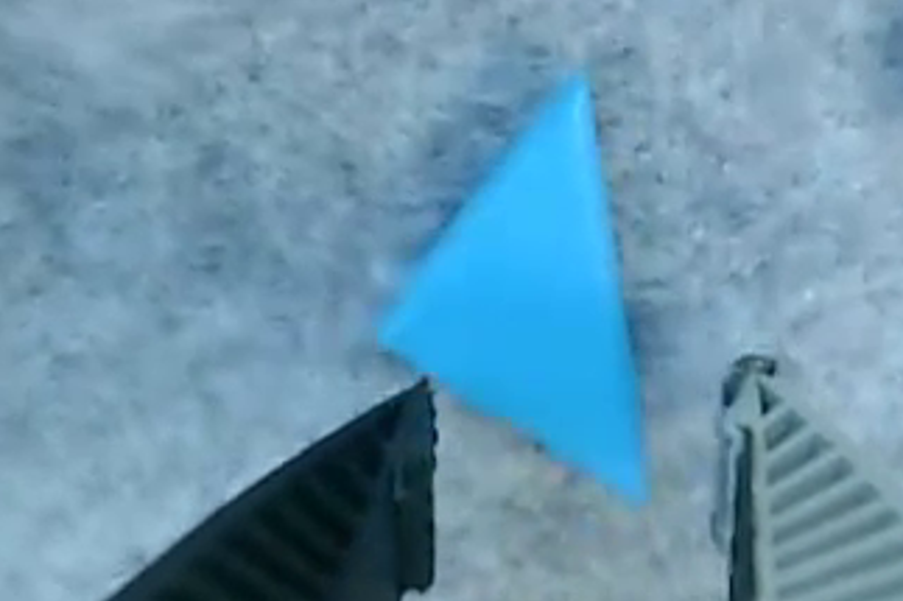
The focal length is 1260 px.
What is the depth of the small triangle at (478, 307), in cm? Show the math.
True span ≈ 2.5 cm
Endpoints: (379, 322), (622, 286)
Span in pixels = sqrt((622 - 379)^2 + (322 - 286)^2) = 246 px
Depth = focal length * true span / span in pixels = 1260 * 2.5 / 246 = 12.8 cm
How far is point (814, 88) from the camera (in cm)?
12.1
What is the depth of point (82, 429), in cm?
13.8
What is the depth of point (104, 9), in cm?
11.8
